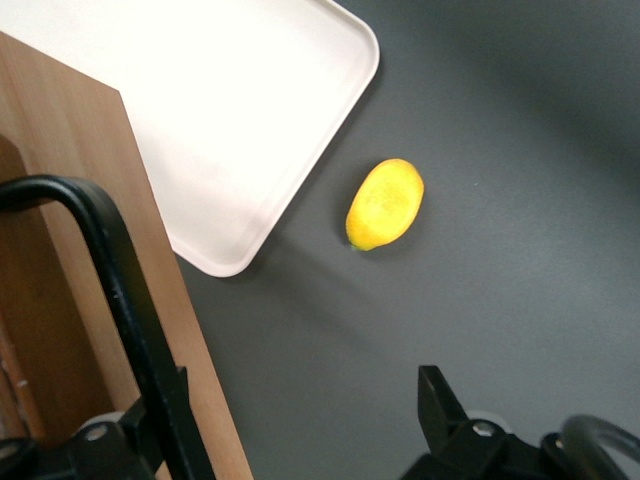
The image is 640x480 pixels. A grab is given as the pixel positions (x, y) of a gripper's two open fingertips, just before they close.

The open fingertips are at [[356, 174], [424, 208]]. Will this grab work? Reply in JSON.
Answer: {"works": true}

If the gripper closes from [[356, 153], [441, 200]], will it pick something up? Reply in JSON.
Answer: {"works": true}

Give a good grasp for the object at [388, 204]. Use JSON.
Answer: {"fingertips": [[346, 187], [418, 224]]}

